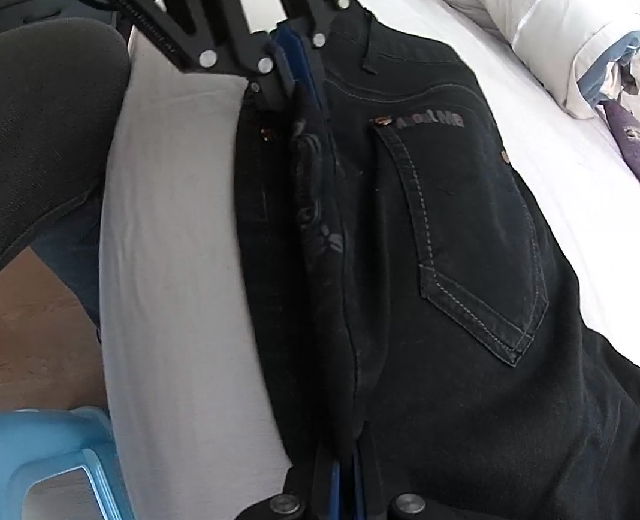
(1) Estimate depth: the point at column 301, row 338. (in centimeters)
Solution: 12.9 cm.
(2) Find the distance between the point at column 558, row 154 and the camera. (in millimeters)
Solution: 361 mm.
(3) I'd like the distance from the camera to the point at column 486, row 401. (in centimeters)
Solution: 13.1 cm.
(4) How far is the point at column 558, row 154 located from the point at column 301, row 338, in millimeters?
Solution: 404 mm.
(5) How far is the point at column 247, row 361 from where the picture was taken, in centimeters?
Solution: 12.4 cm.
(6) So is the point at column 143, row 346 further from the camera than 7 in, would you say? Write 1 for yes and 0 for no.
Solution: 0
